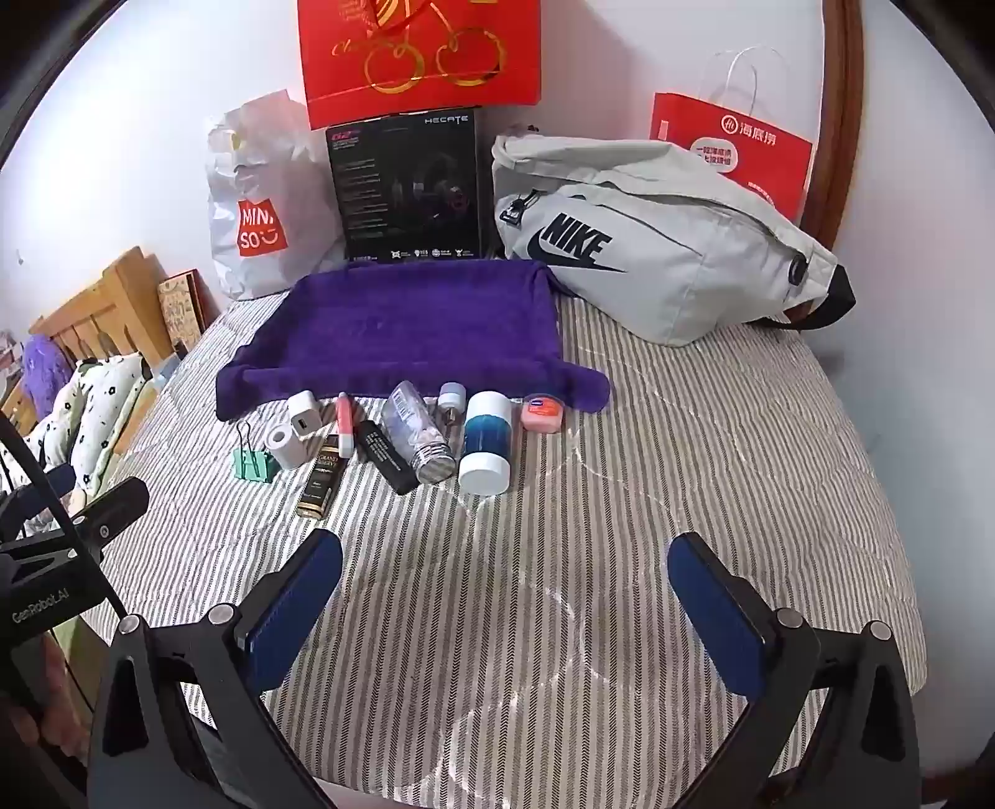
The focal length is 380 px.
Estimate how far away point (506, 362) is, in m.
0.32
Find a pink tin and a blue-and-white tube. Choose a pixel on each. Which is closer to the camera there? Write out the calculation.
Pink tin: pixel (541, 412), depth ~ 30.6 cm
Blue-and-white tube: pixel (485, 442), depth ~ 27.0 cm
Compare the depths: 27.0 < 30.6
Answer: blue-and-white tube
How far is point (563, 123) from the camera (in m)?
0.42
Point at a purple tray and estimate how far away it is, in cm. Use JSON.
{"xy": [398, 324], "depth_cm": 41.6}
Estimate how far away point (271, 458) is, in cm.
28.9
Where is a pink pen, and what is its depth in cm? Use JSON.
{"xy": [345, 424], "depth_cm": 29.6}
